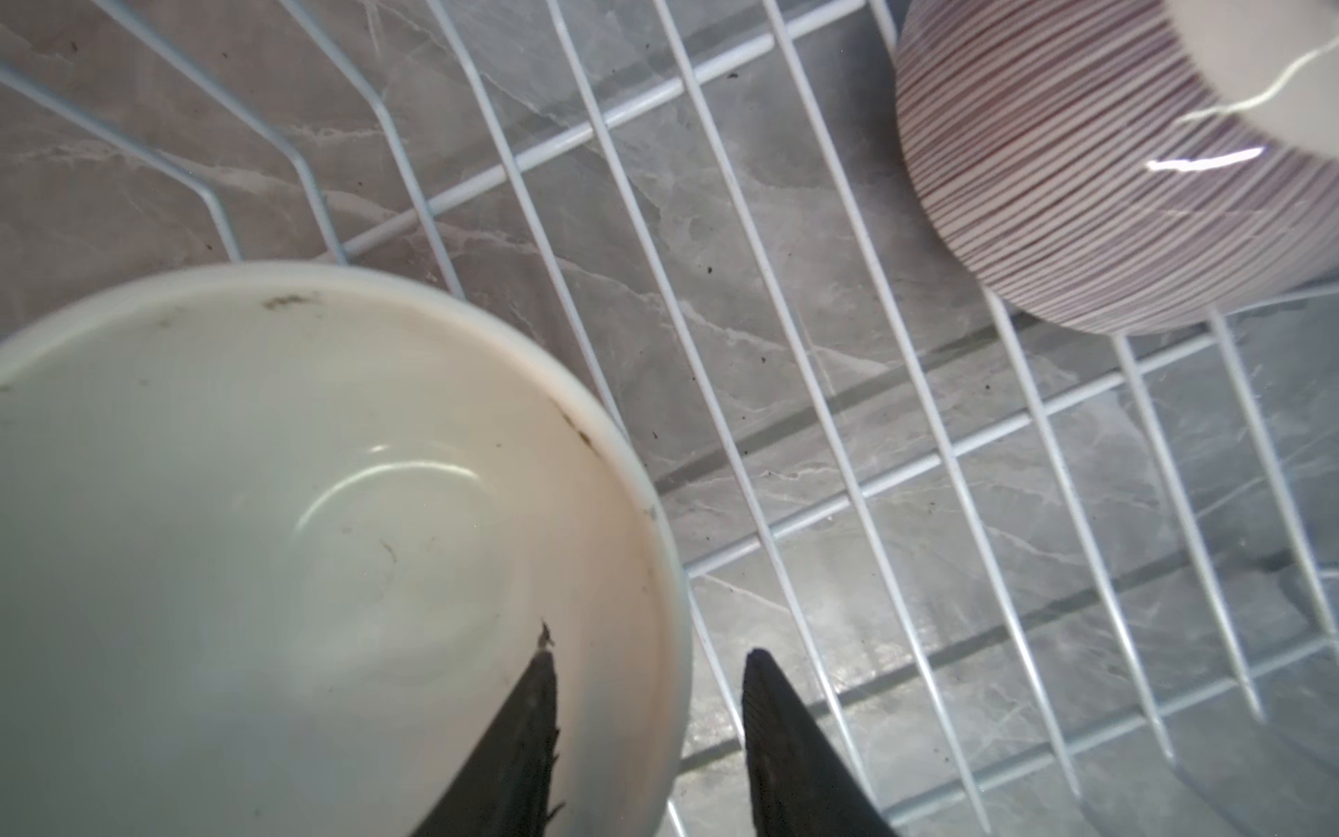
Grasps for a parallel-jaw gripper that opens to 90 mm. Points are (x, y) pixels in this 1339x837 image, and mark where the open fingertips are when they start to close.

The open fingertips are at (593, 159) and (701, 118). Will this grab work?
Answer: No

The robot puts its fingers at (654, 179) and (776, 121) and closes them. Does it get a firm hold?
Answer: Yes

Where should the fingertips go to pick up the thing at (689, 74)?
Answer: [[654, 179], [772, 109]]

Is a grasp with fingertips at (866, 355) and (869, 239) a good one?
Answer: No

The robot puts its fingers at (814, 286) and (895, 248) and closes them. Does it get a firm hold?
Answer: Yes

